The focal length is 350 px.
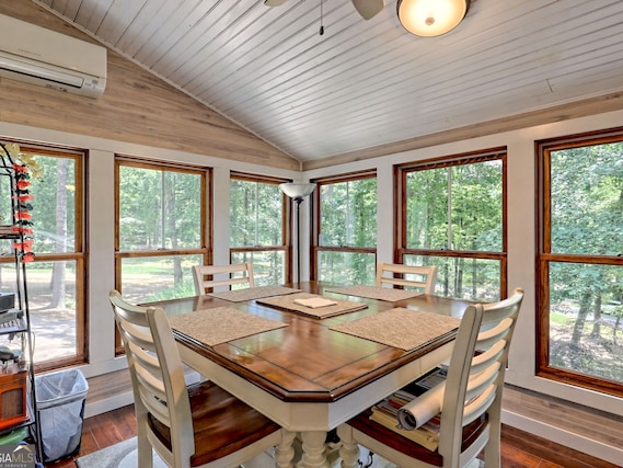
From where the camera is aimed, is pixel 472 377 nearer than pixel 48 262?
Yes

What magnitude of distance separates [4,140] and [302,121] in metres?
2.08

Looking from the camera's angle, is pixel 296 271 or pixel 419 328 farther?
pixel 296 271

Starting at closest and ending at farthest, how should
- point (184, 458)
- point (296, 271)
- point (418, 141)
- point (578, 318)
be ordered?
point (184, 458), point (578, 318), point (418, 141), point (296, 271)

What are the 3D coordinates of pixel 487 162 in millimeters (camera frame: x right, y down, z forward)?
(1310, -529, 2559)

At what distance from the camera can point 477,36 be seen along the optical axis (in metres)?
1.83

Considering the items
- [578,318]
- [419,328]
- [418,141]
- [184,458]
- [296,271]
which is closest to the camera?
[184,458]

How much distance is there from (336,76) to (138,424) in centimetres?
228

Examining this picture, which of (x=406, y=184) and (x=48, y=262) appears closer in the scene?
(x=48, y=262)

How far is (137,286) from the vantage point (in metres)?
2.84

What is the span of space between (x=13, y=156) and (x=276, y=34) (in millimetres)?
1589

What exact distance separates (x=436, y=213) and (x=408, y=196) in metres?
0.32

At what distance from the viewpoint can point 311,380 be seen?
0.96m

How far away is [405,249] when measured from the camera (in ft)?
10.0

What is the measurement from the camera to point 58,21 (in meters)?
2.40

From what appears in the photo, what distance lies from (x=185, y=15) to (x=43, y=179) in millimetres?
1473

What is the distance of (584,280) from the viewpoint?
7.00 feet

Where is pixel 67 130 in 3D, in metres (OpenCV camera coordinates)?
(-1.67, -0.70, 2.39)

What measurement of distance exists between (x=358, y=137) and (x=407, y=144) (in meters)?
0.45

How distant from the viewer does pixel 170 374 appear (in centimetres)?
105

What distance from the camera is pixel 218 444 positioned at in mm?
1159

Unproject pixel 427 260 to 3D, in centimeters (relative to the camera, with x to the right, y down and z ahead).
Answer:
(98, 22, 291)

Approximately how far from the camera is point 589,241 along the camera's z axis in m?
2.11
